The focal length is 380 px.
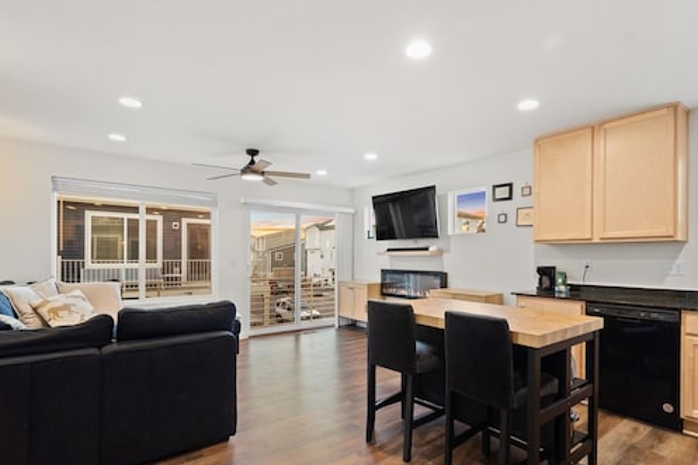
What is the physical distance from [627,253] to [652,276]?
0.28 metres

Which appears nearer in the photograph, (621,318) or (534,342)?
(534,342)

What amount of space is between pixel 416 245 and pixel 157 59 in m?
4.32

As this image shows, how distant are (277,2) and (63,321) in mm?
3145

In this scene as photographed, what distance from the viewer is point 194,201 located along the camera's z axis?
18.7 ft

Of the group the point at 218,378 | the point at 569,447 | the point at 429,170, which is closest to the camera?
the point at 569,447

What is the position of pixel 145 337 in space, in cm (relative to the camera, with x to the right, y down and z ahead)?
(-127, 66, 242)

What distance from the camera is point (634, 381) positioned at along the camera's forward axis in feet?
9.59

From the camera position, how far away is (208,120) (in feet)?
12.3

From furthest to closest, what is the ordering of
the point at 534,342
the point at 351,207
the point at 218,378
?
the point at 351,207 → the point at 218,378 → the point at 534,342

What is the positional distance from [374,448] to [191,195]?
14.6ft

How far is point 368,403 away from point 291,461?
0.62 meters

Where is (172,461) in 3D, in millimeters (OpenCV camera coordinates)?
(-1124, 1462, 2407)

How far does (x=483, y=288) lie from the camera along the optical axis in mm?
4957

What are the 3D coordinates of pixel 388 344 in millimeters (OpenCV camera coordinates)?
(261, 742, 2483)

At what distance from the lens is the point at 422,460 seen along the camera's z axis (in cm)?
238

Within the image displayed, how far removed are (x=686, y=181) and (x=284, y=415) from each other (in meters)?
3.89

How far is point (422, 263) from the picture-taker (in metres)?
5.94

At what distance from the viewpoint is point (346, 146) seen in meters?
4.59

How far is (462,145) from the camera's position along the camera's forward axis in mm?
4467

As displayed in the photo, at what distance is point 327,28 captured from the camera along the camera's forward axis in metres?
2.24

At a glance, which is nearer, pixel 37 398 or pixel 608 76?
pixel 37 398

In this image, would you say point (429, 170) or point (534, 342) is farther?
point (429, 170)
